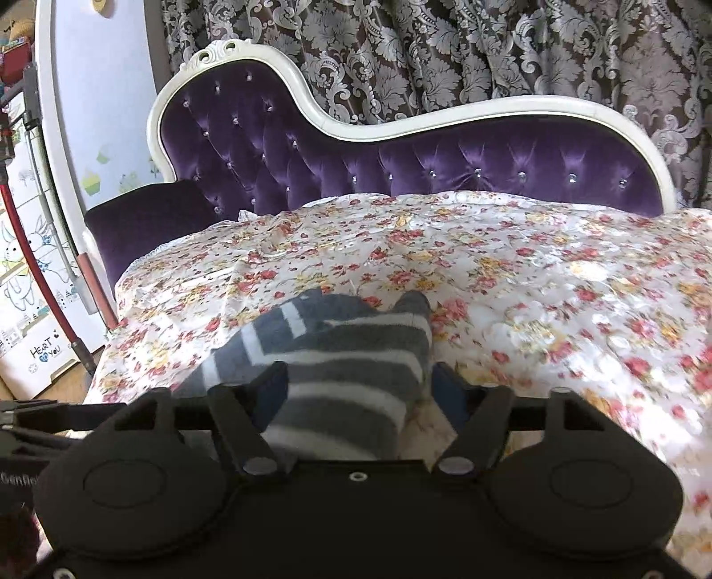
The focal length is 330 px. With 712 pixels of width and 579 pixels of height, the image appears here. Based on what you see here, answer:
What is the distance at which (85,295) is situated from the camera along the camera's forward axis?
92.6 cm

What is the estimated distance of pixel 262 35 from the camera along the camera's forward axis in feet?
2.293

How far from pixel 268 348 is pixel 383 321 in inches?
3.67

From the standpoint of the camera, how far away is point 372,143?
69.4 cm

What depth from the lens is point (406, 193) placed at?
67.4cm

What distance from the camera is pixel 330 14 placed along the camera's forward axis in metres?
0.584

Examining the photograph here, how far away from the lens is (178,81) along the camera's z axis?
72.2 cm

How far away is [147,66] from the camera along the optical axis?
733 millimetres

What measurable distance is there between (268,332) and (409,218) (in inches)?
12.94

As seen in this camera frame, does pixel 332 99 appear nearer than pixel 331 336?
No

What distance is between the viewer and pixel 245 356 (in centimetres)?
24.6

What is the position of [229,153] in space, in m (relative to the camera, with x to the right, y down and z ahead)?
(-0.352, -0.371, 0.792)

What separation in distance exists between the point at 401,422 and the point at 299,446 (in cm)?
5.6

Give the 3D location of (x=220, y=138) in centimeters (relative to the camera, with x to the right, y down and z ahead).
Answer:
(-37.6, -41.5, 77.4)

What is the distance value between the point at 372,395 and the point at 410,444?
3.7 cm

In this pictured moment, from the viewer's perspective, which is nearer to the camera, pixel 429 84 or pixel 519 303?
pixel 519 303

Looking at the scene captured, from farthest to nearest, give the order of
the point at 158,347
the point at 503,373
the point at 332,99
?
the point at 332,99 > the point at 158,347 > the point at 503,373

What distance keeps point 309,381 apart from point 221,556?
0.159 meters

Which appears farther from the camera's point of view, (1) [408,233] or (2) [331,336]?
(1) [408,233]

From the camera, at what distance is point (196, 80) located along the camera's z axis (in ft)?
2.395

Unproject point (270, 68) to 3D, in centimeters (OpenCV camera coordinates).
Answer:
(-23.9, -59.5, 71.9)

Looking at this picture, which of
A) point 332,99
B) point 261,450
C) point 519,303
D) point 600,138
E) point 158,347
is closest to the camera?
point 261,450

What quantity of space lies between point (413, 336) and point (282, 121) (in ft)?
2.445
